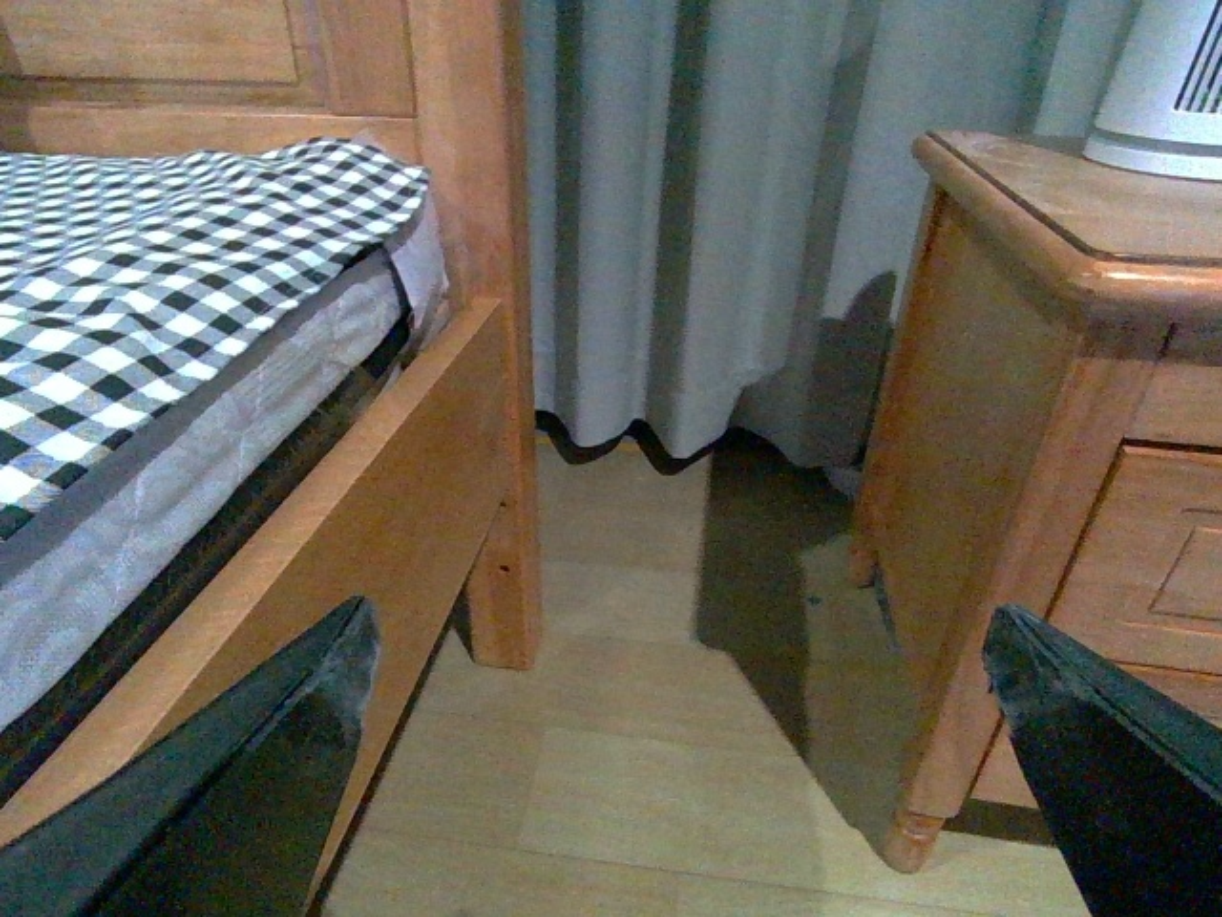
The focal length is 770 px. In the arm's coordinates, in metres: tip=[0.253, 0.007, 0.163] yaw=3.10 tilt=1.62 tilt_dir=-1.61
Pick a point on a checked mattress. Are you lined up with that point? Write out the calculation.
Checked mattress: at (170, 249)
Going straight down, the gripper lands: below the image
Offset right in the image ≈ -0.194 m
Offset up in the image ≈ 0.247 m
Image right, in the arm's axes = (cos(yaw), sin(yaw)) = (cos(3.10), sin(3.10)) = (-0.999, 0.042)
Image up, in the arm's axes = (-sin(yaw), cos(yaw)) = (-0.042, -0.999)
Move = offset right * image right + offset up * image up = -0.194 * (-0.999, 0.042) + 0.247 * (-0.042, -0.999) = (0.183, -0.255) m
Target = tip + move = (0.253, 0.007) + (0.183, -0.255) = (0.436, -0.248) m
Length of the move = sqrt(0.183^2 + (-0.255)^2) = 0.314 m
Lined up (within 0.02 m)? 0.314 >= 0.02, so no
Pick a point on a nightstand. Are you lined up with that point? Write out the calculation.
Nightstand: at (1032, 383)
Going straight down, the gripper lands: below the image
Offset right in the image ≈ 0.225 m
Offset up in the image ≈ 0.309 m
Image right, in the arm's axes = (cos(yaw), sin(yaw)) = (cos(3.10), sin(3.10)) = (-0.999, 0.042)
Image up, in the arm's axes = (-sin(yaw), cos(yaw)) = (-0.042, -0.999)
Move = offset right * image right + offset up * image up = 0.225 * (-0.999, 0.042) + 0.309 * (-0.042, -0.999) = (-0.238, -0.299) m
Target = tip + move = (0.253, 0.007) + (-0.238, -0.299) = (0.015, -0.292) m
Length of the move = sqrt((-0.238)^2 + (-0.299)^2) = 0.382 m
Lined up (within 0.02 m)? 0.382 >= 0.02, so no
